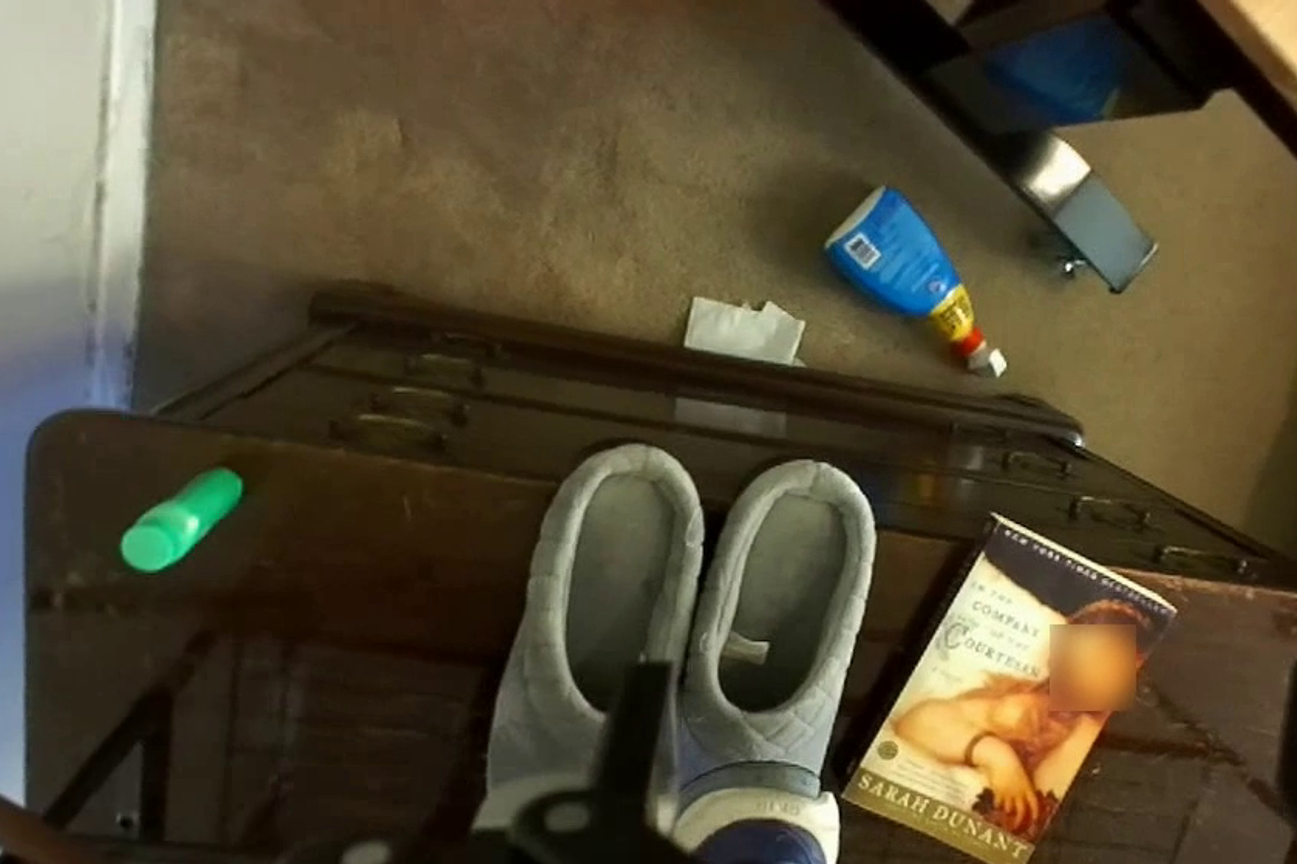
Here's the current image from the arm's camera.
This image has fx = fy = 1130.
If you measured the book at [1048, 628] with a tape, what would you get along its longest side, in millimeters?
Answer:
205 mm, roughly.
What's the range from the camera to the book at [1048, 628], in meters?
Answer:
Estimated at 0.70 m.
